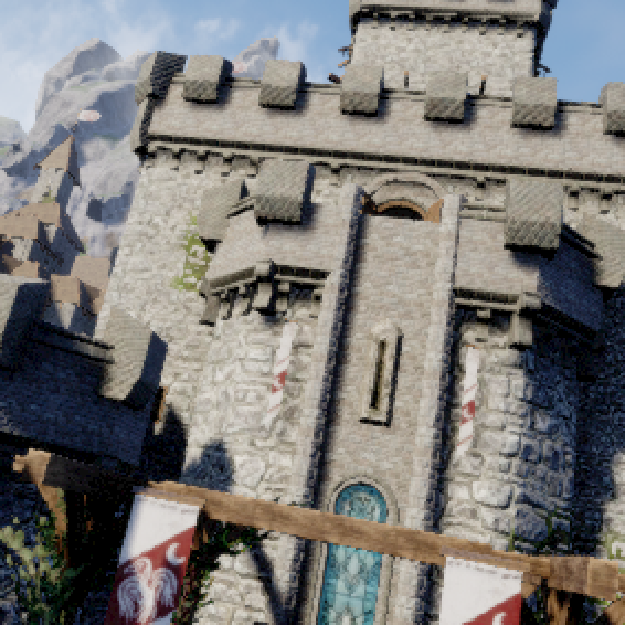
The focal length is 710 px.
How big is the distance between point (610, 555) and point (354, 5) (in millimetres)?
31914

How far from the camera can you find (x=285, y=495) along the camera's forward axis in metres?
18.4

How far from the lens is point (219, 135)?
2555 cm

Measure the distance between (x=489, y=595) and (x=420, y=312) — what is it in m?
11.9

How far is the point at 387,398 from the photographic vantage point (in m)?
18.7

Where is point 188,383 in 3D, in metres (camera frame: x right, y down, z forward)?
(-4.06, 2.23, 23.14)

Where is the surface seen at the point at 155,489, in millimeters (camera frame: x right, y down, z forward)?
(-2011, 2219, 9121)

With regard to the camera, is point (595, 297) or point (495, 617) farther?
point (595, 297)

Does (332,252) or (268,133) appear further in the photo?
(268,133)

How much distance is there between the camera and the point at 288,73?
1003 inches

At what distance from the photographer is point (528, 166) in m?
23.9

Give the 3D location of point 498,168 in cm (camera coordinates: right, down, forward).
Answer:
(628, -496, 2402)

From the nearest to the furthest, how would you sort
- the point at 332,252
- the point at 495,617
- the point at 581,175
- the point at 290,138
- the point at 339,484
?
the point at 495,617
the point at 339,484
the point at 332,252
the point at 581,175
the point at 290,138

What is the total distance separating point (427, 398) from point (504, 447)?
2.26 m

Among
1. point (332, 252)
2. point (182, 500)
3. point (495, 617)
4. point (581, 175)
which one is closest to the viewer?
point (495, 617)

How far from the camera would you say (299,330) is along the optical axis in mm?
19760

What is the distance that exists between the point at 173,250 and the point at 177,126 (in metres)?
4.91

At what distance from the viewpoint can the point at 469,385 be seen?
1856 centimetres

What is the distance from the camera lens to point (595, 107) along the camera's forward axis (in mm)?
24419

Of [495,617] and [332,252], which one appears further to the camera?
[332,252]

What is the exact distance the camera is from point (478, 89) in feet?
124

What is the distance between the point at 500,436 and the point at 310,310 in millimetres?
5955

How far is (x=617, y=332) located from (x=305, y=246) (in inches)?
398
